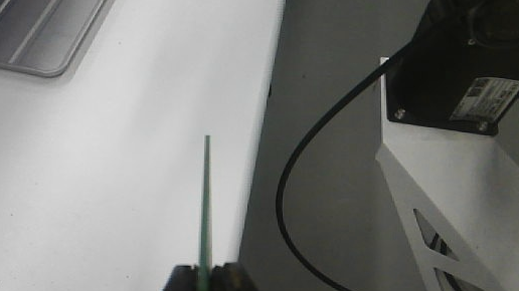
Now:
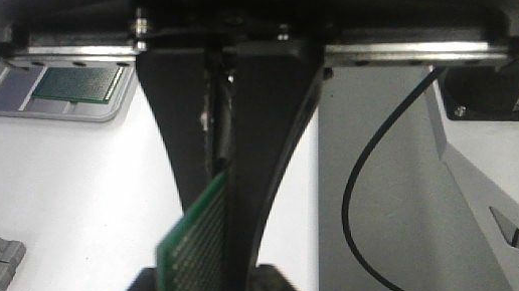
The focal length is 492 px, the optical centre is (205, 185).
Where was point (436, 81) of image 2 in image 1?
[383, 76]
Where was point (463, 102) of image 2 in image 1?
[404, 105]
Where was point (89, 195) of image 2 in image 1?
[24, 150]
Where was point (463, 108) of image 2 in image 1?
[402, 111]
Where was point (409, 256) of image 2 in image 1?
[352, 242]
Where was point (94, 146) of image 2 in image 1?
[36, 100]
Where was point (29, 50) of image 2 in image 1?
moved
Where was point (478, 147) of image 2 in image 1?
[411, 150]
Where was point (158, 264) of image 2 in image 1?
moved
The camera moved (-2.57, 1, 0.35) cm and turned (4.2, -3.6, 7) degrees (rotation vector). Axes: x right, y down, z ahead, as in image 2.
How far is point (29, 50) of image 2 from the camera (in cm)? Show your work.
Match in image 1: it moved, so can't triangulate
Depth: about 15.4 cm
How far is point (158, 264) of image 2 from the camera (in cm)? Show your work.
Match in image 1: it moved, so can't triangulate
Depth: about 7.8 cm
